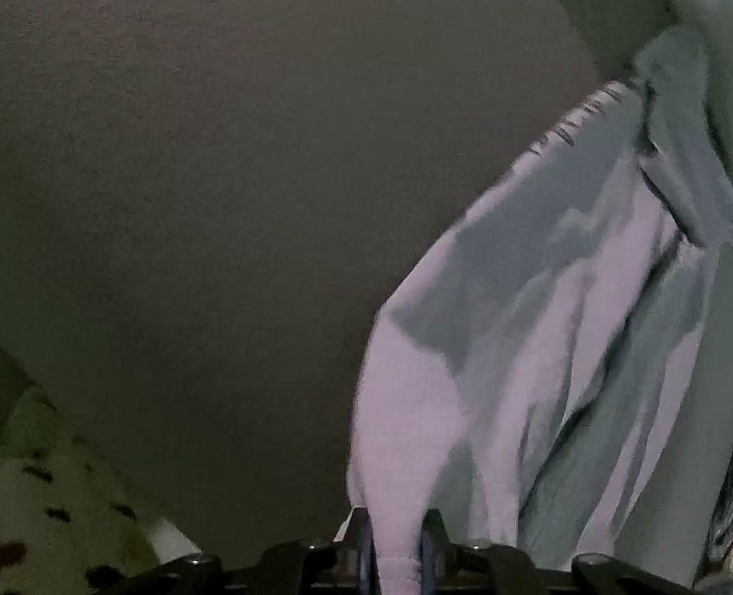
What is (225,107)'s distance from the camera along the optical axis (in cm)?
20.7

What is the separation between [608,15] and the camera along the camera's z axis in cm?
39.6

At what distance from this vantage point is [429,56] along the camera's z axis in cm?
27.2

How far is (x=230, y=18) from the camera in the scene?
21.0 centimetres

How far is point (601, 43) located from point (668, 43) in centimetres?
14.9

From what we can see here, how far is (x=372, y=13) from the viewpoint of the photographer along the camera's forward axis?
0.25 m

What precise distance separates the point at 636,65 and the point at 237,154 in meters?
0.39

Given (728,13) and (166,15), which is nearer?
(166,15)

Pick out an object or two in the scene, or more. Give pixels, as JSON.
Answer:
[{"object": "pale lilac-grey garment", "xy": [548, 334]}, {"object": "spotted white cloth", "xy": [7, 520]}]

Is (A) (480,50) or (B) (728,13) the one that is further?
(B) (728,13)

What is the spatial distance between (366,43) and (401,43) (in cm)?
2.3

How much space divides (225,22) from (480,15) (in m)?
0.17

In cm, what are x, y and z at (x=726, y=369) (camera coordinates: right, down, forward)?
(47.9, 8.0, 59.6)

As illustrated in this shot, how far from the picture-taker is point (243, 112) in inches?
8.34

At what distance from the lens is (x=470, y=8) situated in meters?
0.29

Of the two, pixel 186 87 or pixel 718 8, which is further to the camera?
pixel 718 8

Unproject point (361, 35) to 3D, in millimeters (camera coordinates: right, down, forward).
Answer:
(-4, -133, 248)

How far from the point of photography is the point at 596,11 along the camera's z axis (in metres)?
0.38
